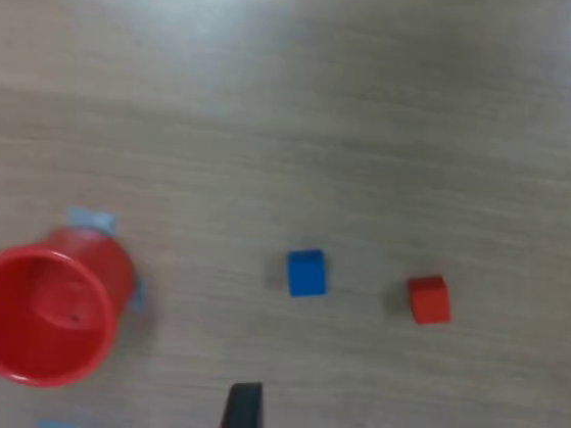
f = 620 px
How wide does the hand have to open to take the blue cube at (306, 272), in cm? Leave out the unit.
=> 2.7
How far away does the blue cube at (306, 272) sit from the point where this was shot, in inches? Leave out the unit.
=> 17.1
